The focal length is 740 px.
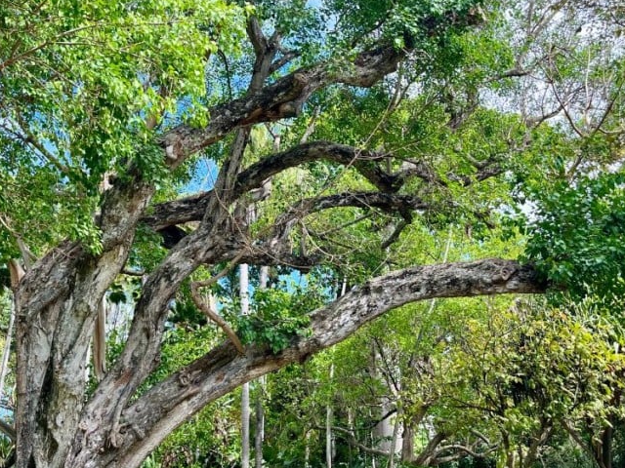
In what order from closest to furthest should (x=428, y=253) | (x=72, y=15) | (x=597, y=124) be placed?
(x=72, y=15) < (x=597, y=124) < (x=428, y=253)

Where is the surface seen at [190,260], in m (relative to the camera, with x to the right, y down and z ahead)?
(-1.74, 0.38, 10.40)

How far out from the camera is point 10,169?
882 cm

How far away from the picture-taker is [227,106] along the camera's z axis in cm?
1076

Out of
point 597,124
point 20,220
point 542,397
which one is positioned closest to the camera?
point 20,220

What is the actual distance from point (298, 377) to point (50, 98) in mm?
11642

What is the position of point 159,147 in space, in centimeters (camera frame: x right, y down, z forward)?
(-209, -118, 994)

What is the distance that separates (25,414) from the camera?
31.8 ft

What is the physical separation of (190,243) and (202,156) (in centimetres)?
329

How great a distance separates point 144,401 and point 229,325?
61.4 inches

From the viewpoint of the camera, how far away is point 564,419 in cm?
999

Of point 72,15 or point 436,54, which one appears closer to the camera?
point 72,15

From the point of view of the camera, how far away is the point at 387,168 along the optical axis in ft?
37.7

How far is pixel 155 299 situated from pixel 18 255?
7.34 ft

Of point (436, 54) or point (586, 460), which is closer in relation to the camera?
point (436, 54)

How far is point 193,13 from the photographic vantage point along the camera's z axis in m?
8.00

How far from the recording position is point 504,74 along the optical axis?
1186 centimetres

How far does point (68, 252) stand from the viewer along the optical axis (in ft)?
32.7

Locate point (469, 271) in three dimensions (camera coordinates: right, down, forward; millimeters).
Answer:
(2107, 514, 10190)

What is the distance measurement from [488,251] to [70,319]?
9345mm

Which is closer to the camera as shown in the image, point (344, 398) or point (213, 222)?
point (213, 222)

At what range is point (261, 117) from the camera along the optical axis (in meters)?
10.8

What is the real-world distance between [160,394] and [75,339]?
1.37 metres
